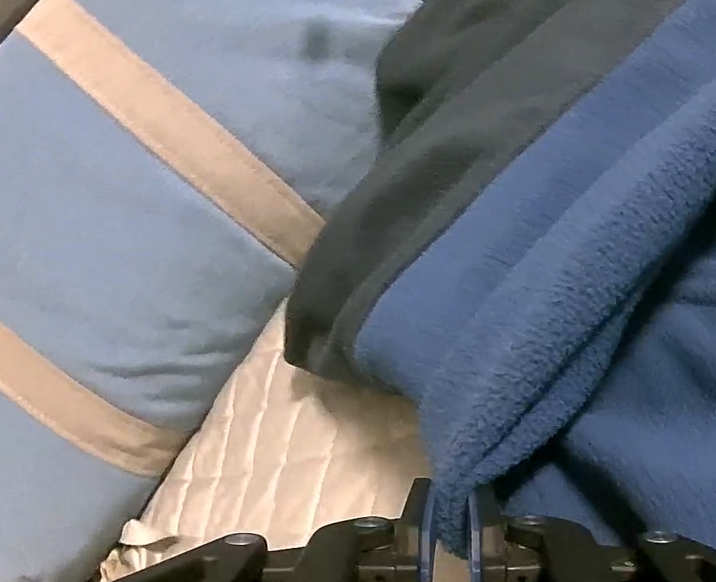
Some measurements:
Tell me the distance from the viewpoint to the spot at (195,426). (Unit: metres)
roughly 0.410 metres
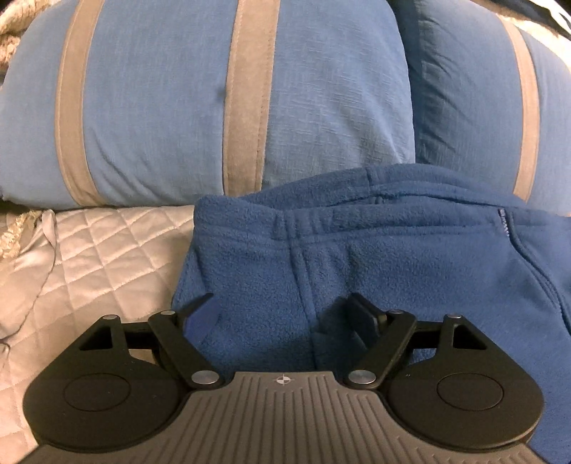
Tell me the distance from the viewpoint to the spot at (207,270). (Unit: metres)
roughly 0.144 metres
